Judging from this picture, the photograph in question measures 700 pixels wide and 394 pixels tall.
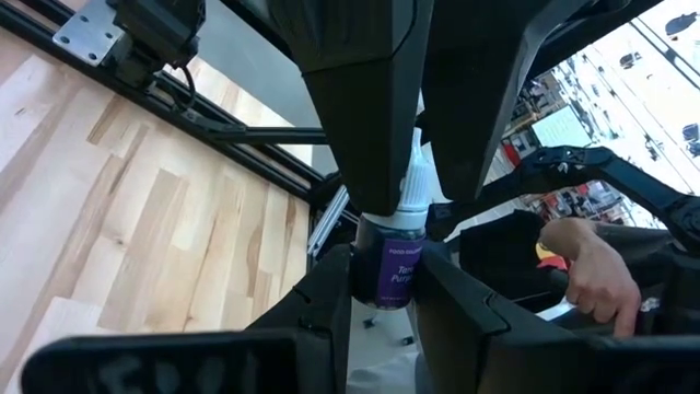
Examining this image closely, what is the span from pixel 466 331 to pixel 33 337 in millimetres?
411

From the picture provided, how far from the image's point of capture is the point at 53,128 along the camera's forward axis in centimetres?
40.5

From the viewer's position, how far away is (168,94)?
53.2 cm

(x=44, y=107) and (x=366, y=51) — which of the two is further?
(x=44, y=107)

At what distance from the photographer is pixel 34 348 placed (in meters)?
0.32

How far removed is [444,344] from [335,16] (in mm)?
74

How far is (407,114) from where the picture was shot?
3.00 inches

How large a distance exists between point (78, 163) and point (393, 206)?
46.4 cm

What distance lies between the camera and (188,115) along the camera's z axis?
536 millimetres

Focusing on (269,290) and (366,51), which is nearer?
(366,51)

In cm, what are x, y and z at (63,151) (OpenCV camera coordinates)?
(-33.2, -5.6, 40.3)

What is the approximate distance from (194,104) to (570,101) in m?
4.48

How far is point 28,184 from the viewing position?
1.194ft

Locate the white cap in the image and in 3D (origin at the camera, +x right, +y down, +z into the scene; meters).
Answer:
[416, 181], at (0.016, -0.005, 0.089)

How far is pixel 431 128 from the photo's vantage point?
4.86 inches

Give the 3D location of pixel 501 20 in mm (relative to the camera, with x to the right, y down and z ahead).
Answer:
(45, -55, 107)

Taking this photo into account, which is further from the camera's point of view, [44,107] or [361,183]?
[44,107]

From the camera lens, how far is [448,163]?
0.12 m
